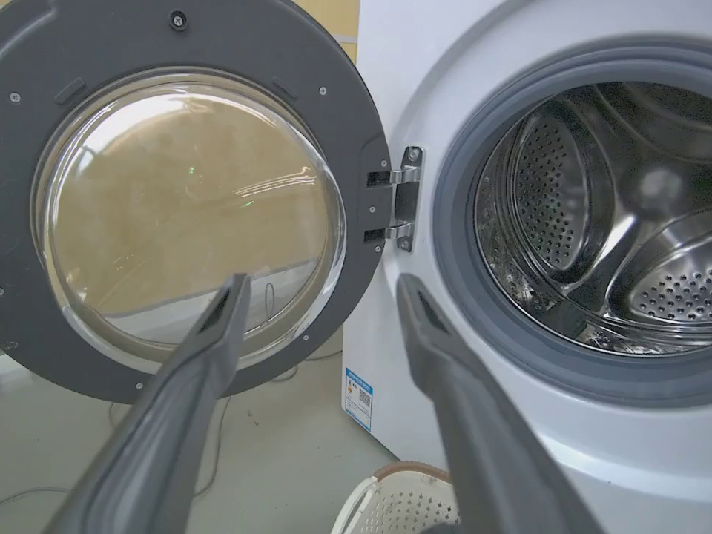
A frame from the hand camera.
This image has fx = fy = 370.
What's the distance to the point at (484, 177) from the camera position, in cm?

Looks like 45.6 cm.

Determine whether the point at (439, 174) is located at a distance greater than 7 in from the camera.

yes

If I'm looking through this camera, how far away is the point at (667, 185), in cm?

Depth: 60.6 cm.

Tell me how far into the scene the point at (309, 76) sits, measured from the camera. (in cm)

Roughly 35.0 cm from the viewpoint.

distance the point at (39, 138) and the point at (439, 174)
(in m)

About 0.403 m.

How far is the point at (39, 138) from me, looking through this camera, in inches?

That's 10.5 in.

